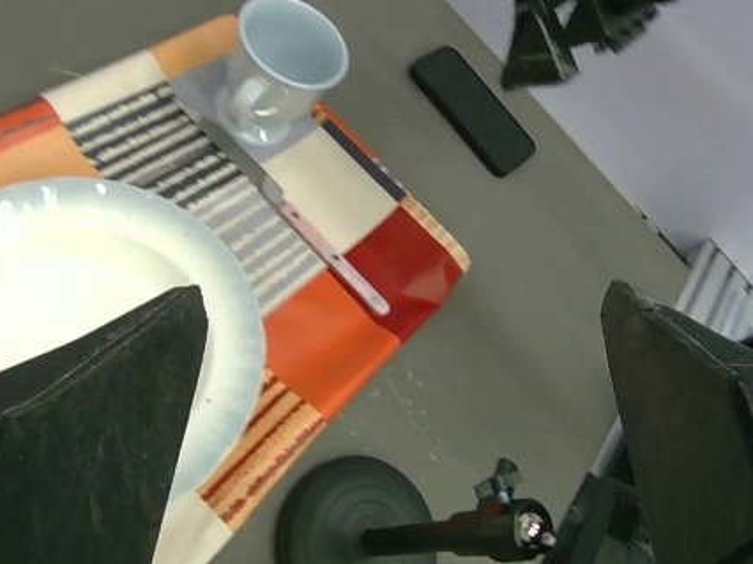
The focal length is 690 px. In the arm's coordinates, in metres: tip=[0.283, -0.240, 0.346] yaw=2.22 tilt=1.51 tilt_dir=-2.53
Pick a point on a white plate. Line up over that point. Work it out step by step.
White plate: at (23, 269)
Spot straight below the gripper: (127, 549)
Gap right in the picture ≈ -0.096 m
Gap up in the picture ≈ 0.140 m
Picture right, in the arm's axes = (cos(yaw), sin(yaw)) = (cos(2.22), sin(2.22)) = (-0.605, 0.797)
Picture up, in the arm's axes = (-sin(yaw), cos(yaw)) = (-0.797, -0.605)
Move = gap right × picture right + gap up × picture up = -0.096 × (-0.605, 0.797) + 0.140 × (-0.797, -0.605) = (-0.054, -0.161) m
Goal = tip + move = (0.283, -0.240) + (-0.054, -0.161) = (0.229, -0.401) m
Distance to move = √((-0.054)² + (-0.161)²) = 0.170 m
Already lined up (within 0.02 m)? 0.170 ≥ 0.02, so no
